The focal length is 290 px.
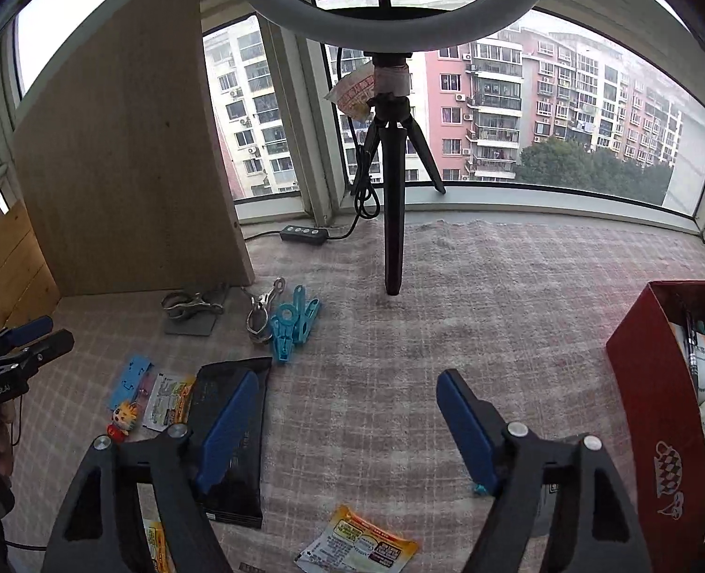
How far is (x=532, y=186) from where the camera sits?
0.369m

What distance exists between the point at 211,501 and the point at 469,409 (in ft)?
0.661

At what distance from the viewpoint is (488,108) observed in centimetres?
30.5

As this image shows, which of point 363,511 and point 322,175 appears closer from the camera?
point 363,511

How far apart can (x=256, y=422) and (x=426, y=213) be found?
1.076 ft

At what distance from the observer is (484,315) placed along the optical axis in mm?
254

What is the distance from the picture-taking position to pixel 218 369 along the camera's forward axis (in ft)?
0.794

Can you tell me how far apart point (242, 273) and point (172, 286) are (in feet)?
0.402

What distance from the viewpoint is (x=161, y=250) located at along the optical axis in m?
0.308

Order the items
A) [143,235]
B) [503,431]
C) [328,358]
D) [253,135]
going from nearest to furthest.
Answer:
[503,431]
[328,358]
[143,235]
[253,135]

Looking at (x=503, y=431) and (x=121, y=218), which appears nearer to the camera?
(x=503, y=431)

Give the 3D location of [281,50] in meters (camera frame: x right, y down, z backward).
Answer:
(-0.074, -0.253, -0.225)

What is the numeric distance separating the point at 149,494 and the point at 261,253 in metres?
0.317

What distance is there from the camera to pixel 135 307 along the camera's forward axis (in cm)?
33.2

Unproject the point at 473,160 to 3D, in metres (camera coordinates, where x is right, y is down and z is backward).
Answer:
(0.176, -0.184, -0.365)

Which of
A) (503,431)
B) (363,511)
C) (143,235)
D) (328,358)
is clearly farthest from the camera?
(143,235)

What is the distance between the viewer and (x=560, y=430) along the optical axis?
6.41 inches

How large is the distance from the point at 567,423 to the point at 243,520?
261 mm

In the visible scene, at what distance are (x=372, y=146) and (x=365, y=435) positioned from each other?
25.9 centimetres

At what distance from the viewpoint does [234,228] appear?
0.948 feet

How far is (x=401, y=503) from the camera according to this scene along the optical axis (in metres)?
0.153

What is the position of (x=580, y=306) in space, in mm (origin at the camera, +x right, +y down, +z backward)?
(245, 20, -238)

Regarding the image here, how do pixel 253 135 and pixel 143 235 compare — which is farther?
pixel 253 135
